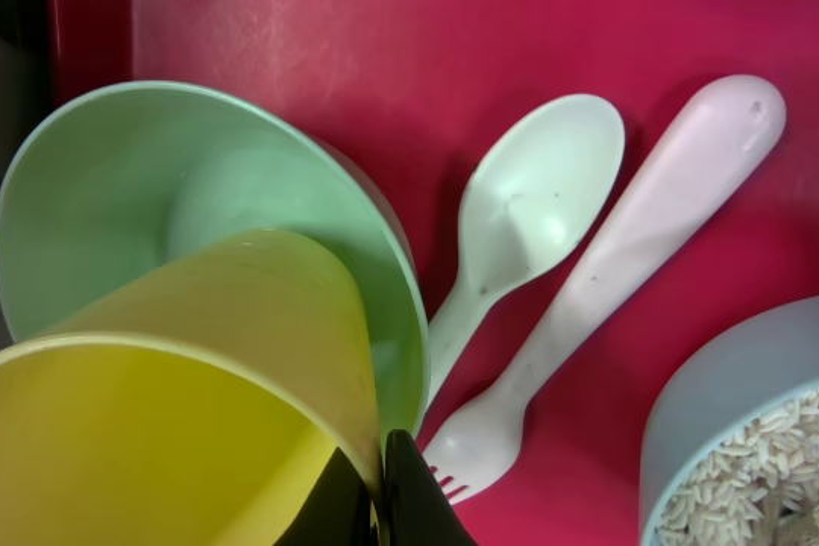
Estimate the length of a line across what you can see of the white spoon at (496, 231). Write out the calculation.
Physical size ≈ 3.0 cm
Edge pixels: (463, 200), (542, 274)
Size in the image = sqrt((542 - 463)^2 + (274 - 200)^2) = 108 px
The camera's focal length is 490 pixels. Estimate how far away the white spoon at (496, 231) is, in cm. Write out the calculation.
Distance = focal length * physical size / size in the image = 490 * 3.0 / 108 = 13.6 cm
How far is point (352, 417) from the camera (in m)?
0.080
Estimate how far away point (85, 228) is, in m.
0.137
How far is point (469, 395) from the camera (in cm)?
16.2
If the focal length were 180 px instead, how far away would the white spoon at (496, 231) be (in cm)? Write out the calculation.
Distance = focal length * physical size / size in the image = 180 * 3.0 / 108 = 5.0 cm
